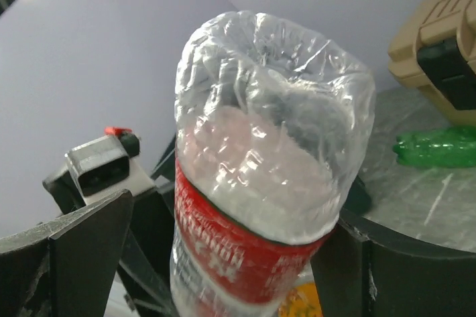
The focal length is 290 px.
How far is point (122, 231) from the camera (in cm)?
13.8
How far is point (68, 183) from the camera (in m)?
0.27
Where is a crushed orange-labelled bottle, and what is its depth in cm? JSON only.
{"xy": [298, 308], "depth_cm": 44.3}
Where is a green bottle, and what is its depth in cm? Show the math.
Position in the image: (457, 147)
Edge pixels: (449, 128), (449, 167)
Span in pixels = 167 - 128 = 39 px
Physical span ~ 6.3 cm
Distance = focal length * physical span / span in pixels = 290 * 6.3 / 39 = 46.8 cm
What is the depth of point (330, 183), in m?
0.09
